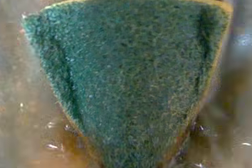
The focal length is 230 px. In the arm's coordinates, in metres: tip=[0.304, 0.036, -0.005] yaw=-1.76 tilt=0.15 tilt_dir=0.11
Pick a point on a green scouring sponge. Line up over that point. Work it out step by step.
Green scouring sponge: at (127, 76)
Going straight down, the gripper lands at: (129, 153)
Error right in the image ≈ 0.000 m
Error up in the image ≈ 0.039 m
Image right, in the arm's axes = (cos(yaw), sin(yaw)) = (cos(-1.76), sin(-1.76)) = (-0.188, -0.982)
Image up, in the arm's axes = (-sin(yaw), cos(yaw)) = (0.982, -0.188)
Move = error right · image right + error up · image up = 0.000 · (-0.188, -0.982) + 0.039 · (0.982, -0.188) = (0.038, -0.007) m
Target = tip + move = (0.304, 0.036) + (0.038, -0.007) = (0.342, 0.029) m
Length of the move = √(0.038² + (-0.007)²) = 0.039 m
Lined up before moving (within 0.02 m)? 0.039 ≥ 0.02, so no
